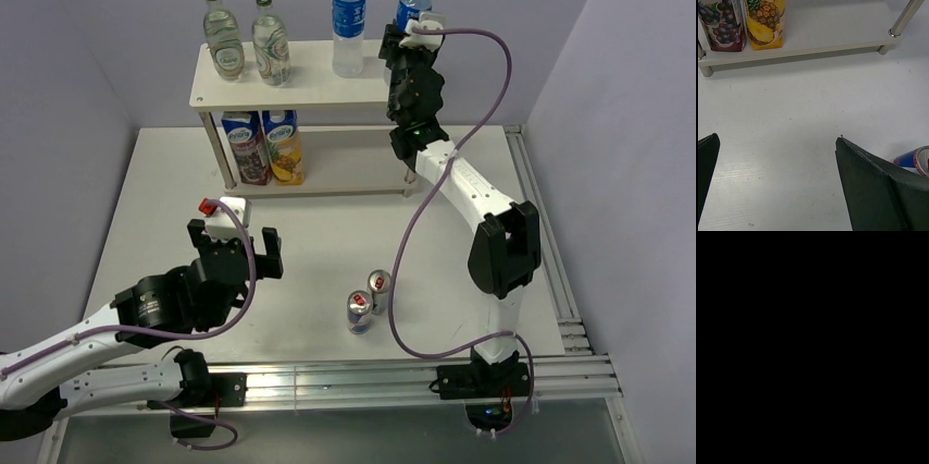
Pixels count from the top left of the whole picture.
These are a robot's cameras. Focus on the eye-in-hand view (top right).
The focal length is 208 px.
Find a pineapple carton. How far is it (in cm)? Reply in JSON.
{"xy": [765, 15], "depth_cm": 36.6}
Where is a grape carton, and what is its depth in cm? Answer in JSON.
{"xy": [720, 20], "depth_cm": 35.9}
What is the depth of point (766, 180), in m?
0.41
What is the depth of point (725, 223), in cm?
37.1
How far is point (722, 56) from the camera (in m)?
0.44
